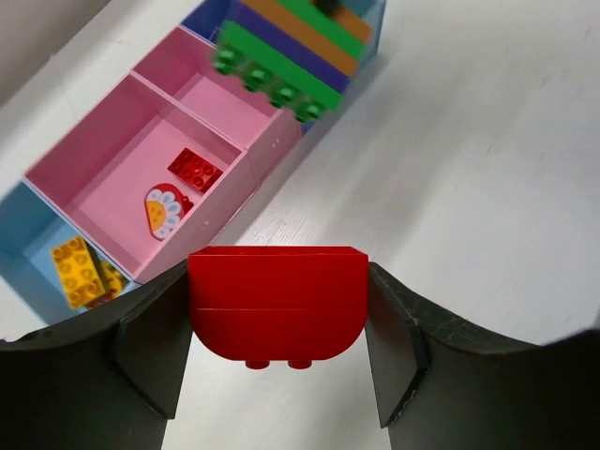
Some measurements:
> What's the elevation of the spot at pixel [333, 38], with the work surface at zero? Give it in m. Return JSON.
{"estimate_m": 0.227}
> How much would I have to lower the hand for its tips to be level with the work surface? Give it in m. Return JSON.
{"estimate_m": 0.219}
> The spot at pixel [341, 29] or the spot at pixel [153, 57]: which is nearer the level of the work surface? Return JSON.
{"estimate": "spot at pixel [153, 57]"}
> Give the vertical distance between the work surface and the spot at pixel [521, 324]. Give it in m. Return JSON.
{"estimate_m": 0.000}
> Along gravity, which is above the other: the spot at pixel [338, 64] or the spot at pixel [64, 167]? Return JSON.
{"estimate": "spot at pixel [338, 64]"}
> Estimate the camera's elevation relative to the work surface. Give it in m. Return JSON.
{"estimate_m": 0.365}
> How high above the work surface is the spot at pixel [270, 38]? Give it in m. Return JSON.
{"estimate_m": 0.236}
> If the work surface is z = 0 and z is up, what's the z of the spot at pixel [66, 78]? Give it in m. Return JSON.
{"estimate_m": 0.000}
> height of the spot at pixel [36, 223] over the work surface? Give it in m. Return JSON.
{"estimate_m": 0.022}
